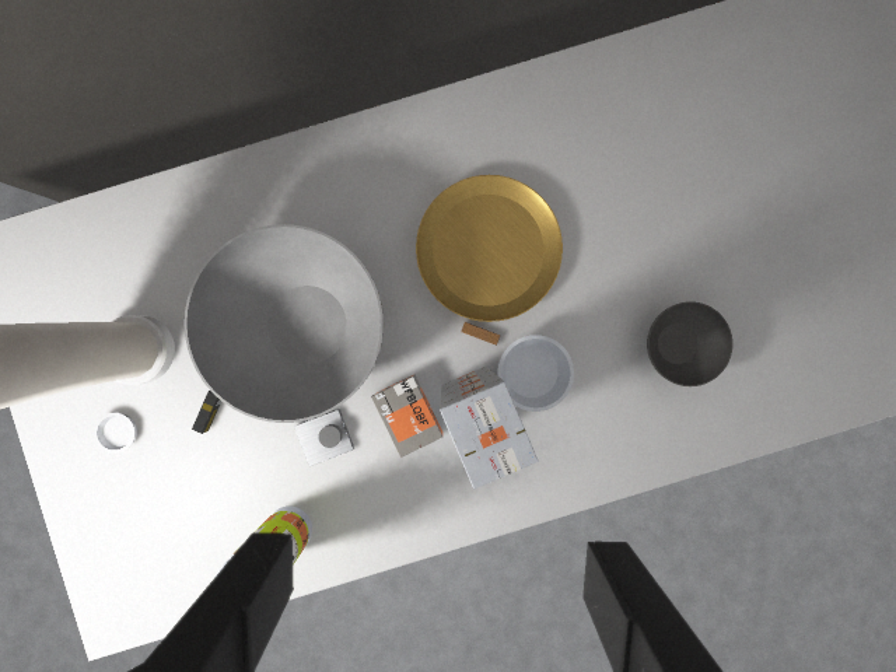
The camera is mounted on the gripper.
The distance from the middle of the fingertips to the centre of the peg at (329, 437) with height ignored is 0.166 m.
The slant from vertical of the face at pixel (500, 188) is 60 degrees.
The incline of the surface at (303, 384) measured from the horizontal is 40 degrees.
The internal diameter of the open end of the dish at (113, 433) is 0.044 m.
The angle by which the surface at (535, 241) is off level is 1 degree.
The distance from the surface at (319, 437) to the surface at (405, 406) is 0.118 m.
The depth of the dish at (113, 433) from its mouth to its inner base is 0.009 m.
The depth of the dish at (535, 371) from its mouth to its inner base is 0.024 m.
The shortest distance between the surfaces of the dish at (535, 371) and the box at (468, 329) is 0.017 m.
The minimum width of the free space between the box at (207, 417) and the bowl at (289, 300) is 0.051 m.
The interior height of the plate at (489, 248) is 0.013 m.
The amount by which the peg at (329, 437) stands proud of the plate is 0.011 m.
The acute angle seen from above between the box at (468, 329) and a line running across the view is 21 degrees.
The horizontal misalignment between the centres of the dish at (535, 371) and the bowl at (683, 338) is 0.197 m.
